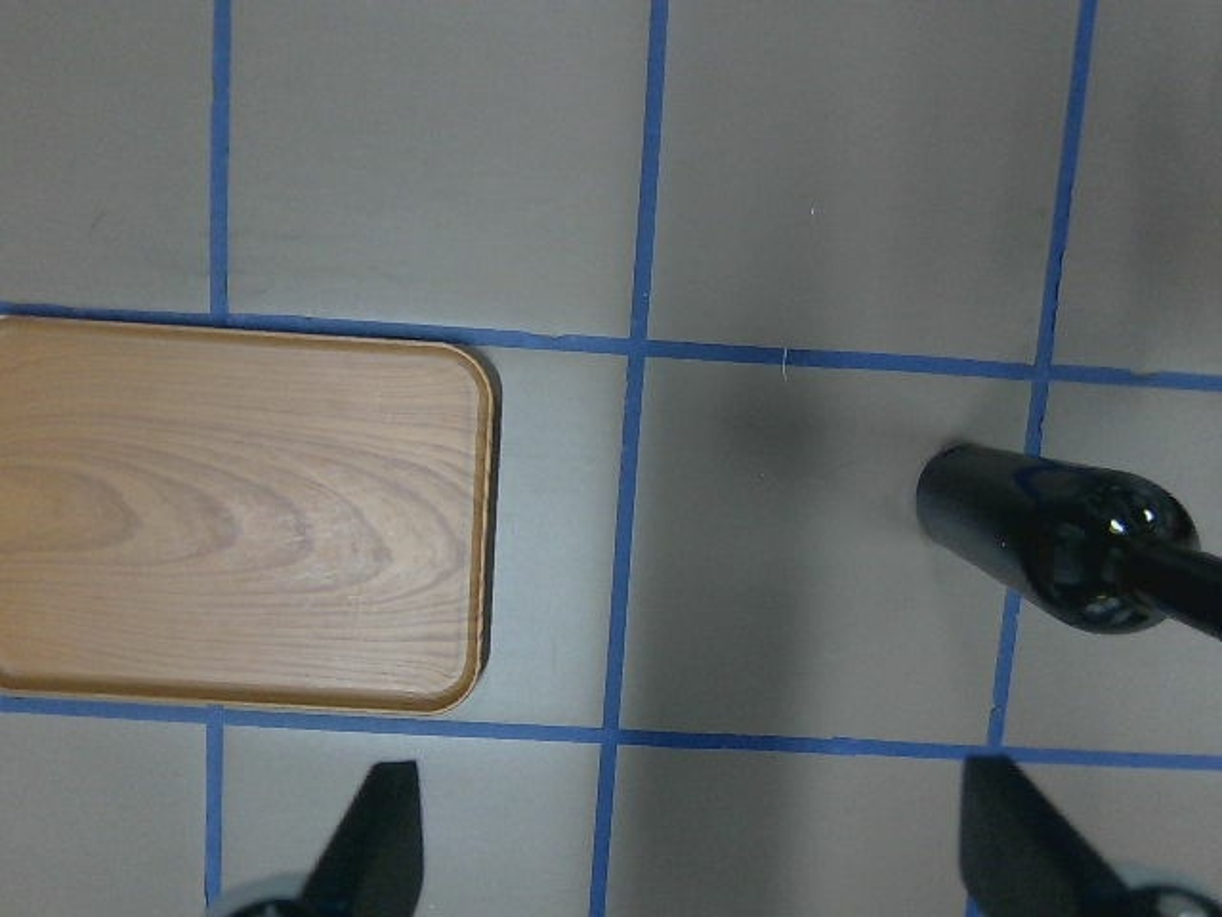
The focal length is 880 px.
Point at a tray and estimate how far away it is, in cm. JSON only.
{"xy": [249, 514], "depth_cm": 52.2}
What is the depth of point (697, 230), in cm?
51.0
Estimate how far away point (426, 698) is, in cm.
53.8
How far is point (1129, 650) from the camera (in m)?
0.550
